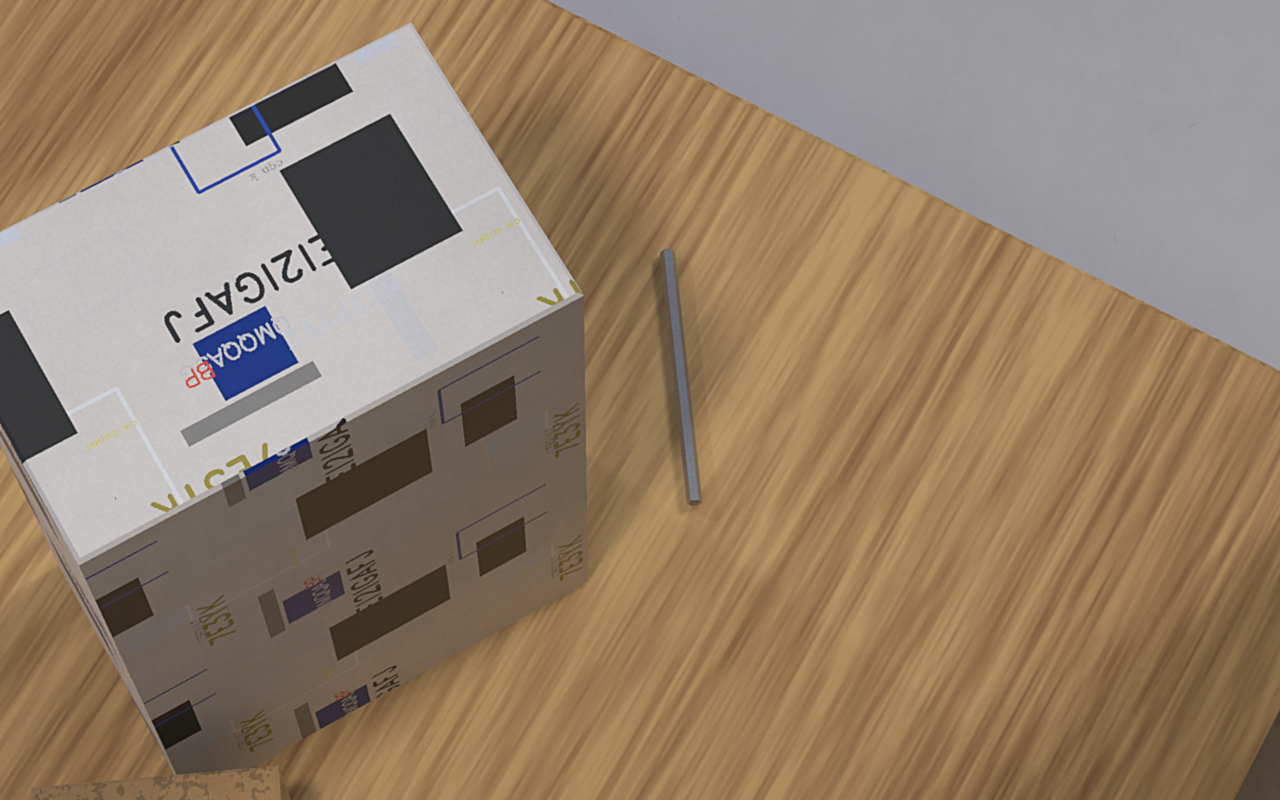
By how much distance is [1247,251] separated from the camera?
181.1 cm

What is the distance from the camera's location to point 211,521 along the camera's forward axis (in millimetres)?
591

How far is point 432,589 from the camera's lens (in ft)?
2.270

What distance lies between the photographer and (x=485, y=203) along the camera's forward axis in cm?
60.0

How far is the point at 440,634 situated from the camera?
2.367 ft

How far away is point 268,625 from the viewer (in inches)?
25.80

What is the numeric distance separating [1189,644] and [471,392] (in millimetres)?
216

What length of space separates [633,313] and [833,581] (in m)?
0.081

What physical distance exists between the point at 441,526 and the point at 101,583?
93mm

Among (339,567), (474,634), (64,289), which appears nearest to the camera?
(64,289)

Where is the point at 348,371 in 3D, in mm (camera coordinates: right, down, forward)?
(-52, -5, 588)

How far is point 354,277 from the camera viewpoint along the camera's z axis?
59.5 centimetres

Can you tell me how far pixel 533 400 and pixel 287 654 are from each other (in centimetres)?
9.0

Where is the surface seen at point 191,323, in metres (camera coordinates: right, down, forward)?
(-0.081, -0.014, 0.591)

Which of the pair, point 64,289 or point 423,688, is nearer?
point 64,289

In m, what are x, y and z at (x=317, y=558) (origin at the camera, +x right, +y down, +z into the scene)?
(-0.063, 0.031, 0.637)

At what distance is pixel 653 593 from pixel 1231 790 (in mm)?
137

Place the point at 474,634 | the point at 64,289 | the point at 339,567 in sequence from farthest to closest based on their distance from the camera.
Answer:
1. the point at 474,634
2. the point at 339,567
3. the point at 64,289

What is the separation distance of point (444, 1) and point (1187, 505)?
0.218m

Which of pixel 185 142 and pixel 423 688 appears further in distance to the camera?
pixel 423 688

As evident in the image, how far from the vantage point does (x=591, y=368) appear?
2.518 ft

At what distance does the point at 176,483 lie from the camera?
58.0cm
